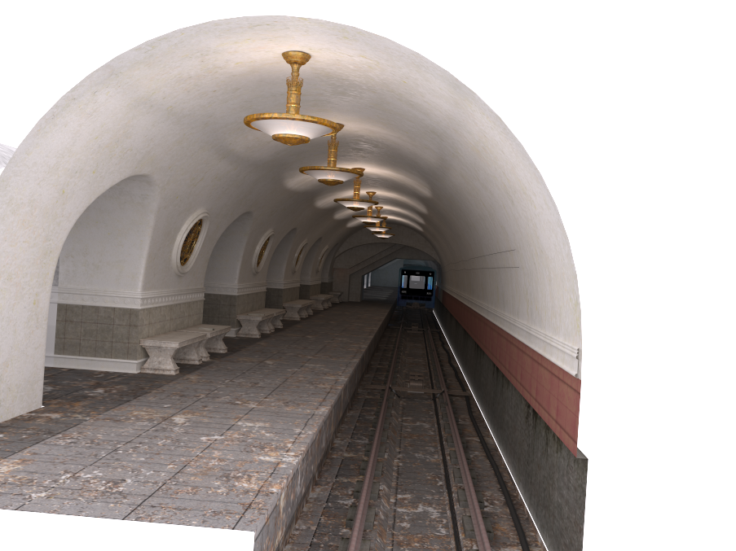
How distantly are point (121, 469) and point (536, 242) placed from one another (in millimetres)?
4693

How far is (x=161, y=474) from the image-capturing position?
19.7ft

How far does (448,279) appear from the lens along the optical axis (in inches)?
1175

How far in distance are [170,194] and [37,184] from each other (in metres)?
3.51

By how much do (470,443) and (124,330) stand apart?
19.4ft

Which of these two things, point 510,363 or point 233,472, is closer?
point 233,472

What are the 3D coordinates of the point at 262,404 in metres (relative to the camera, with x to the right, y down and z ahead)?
(-1.33, 1.64, 9.15)

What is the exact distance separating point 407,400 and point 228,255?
532 centimetres

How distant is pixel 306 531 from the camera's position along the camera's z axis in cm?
773

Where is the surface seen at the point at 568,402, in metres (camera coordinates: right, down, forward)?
(1.85, 1.17, 6.69)

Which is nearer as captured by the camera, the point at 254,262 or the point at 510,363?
the point at 510,363

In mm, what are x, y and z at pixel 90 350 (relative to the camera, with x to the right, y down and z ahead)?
(-4218, 1137, 10983)

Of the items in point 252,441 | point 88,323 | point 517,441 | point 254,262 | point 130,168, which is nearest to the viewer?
point 252,441

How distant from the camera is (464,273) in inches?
798

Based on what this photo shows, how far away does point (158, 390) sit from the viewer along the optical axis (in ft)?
31.8

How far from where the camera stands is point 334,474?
9851 mm

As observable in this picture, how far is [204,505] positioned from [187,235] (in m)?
7.63

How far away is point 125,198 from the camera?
34.0ft

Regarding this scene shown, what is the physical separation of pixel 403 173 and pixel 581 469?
378 inches

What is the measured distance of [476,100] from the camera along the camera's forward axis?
647 centimetres

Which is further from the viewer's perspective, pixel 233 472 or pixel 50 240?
pixel 50 240

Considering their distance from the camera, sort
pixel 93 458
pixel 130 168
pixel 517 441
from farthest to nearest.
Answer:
pixel 517 441
pixel 130 168
pixel 93 458

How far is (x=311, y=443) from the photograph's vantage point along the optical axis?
7620mm
